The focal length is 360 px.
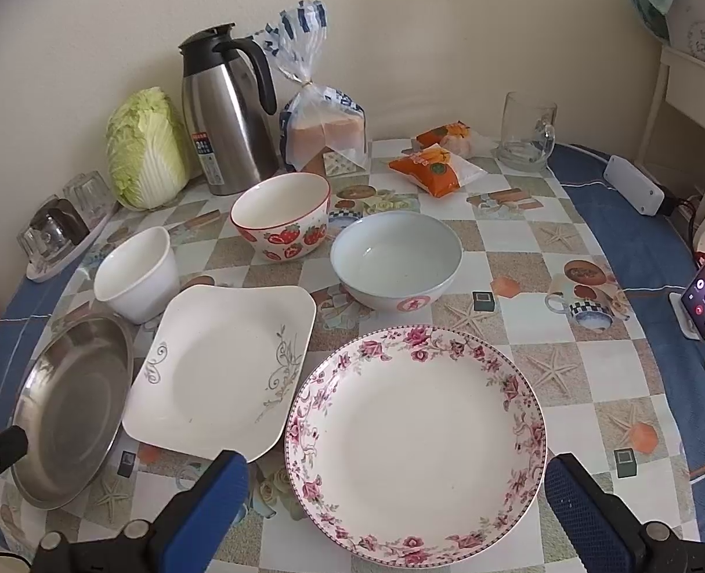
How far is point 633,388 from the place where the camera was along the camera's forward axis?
23.4cm

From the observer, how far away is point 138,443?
0.27m

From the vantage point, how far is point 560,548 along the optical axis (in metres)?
0.16

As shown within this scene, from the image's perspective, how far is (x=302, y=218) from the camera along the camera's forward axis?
13.90 inches

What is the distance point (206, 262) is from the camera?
0.43m

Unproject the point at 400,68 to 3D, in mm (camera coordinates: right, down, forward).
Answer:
(69, -382, 532)

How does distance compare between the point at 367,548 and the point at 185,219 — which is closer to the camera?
the point at 367,548

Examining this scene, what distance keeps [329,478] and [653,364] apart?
0.31m

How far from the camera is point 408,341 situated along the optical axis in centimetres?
28.2

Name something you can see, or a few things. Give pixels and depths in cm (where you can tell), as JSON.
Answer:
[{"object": "strawberry bowl", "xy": [283, 222]}, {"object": "glass mug", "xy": [526, 126]}, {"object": "steel pan", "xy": [71, 411]}, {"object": "round pink-flowered plate", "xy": [416, 442], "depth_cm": 23.9}, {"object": "square white bowl", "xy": [137, 274]}, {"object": "stand", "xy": [688, 320], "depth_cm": 26.6}]

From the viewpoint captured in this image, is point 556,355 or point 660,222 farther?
point 660,222

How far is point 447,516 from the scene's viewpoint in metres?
0.19

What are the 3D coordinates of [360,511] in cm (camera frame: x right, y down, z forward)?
(0.2, 15.0, 20.6)

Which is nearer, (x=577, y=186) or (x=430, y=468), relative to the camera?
(x=430, y=468)

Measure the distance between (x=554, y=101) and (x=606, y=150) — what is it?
156 mm

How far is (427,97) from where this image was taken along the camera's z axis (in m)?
0.56

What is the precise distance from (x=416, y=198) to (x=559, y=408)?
1.047 ft

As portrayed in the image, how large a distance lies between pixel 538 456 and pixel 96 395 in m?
0.44
